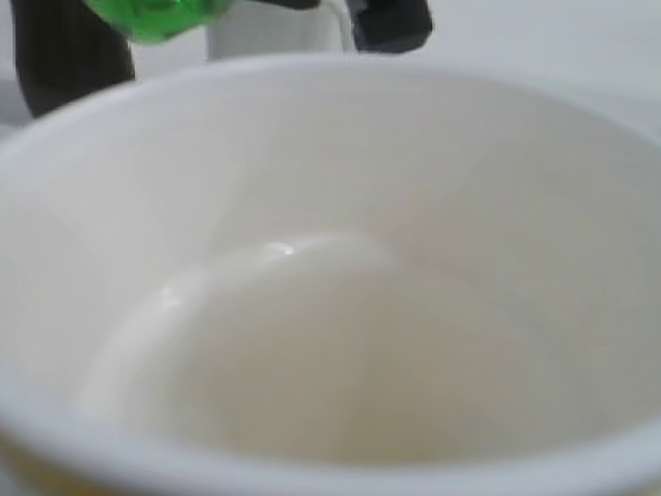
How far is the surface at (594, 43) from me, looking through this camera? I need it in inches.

Maybe 18.6 inches.

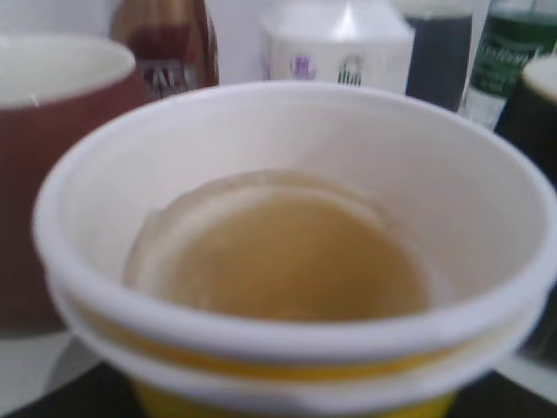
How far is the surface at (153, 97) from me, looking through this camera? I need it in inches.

Maybe 8.4 inches.

